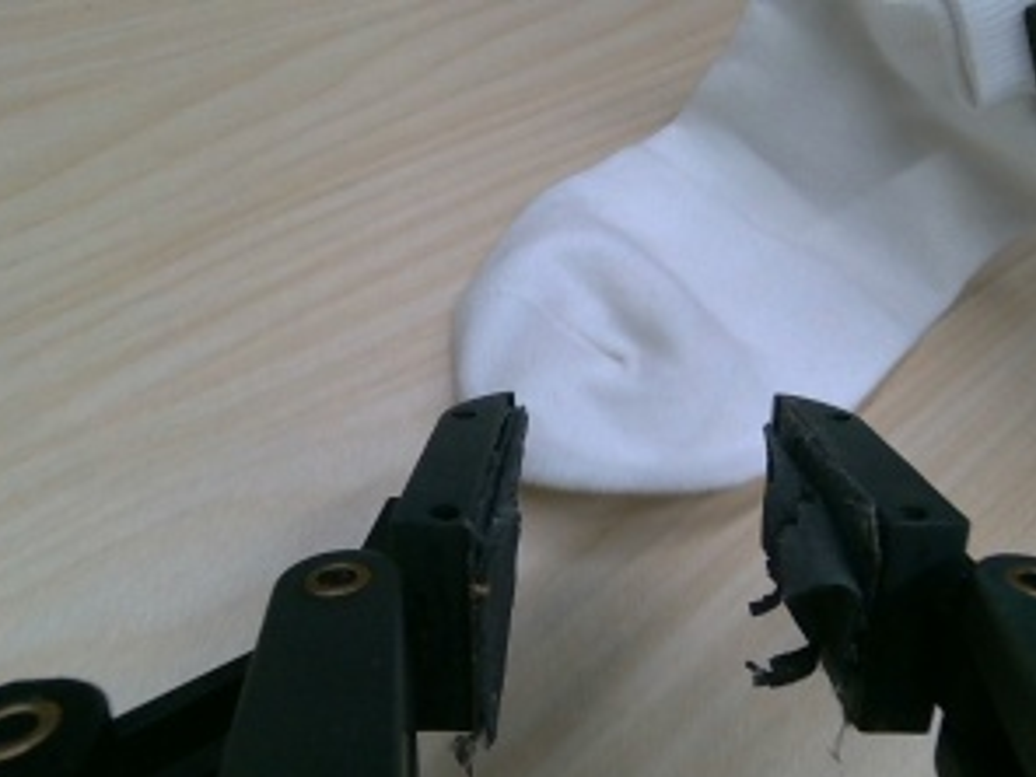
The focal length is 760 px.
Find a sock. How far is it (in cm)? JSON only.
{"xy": [736, 267], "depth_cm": 16.5}
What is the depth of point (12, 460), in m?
0.12
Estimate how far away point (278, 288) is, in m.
0.15
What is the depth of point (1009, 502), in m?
0.15
